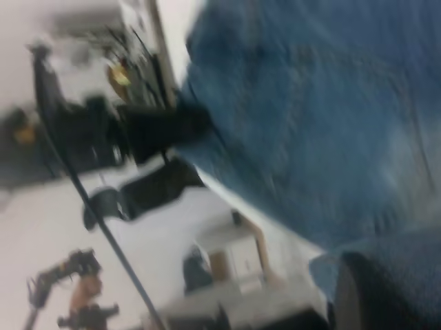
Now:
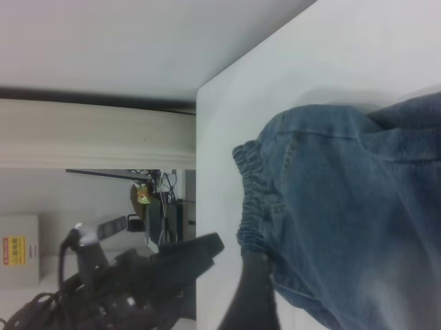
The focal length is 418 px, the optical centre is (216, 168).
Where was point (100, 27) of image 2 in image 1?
out of view
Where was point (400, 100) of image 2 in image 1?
out of view
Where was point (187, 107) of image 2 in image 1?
out of view
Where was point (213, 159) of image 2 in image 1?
out of view
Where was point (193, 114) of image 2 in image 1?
out of view
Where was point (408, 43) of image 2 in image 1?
out of view
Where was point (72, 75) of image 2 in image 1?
out of view
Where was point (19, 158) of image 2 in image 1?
out of view
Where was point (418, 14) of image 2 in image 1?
out of view
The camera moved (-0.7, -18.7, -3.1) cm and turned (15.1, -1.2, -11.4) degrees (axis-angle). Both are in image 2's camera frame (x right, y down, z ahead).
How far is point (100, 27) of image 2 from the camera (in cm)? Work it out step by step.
Same point in image 1: out of view, so can't triangulate
Depth ≈ 57.5 cm
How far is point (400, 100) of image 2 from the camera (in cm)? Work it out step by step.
Same point in image 1: out of view, so can't triangulate
Depth ≈ 31.9 cm
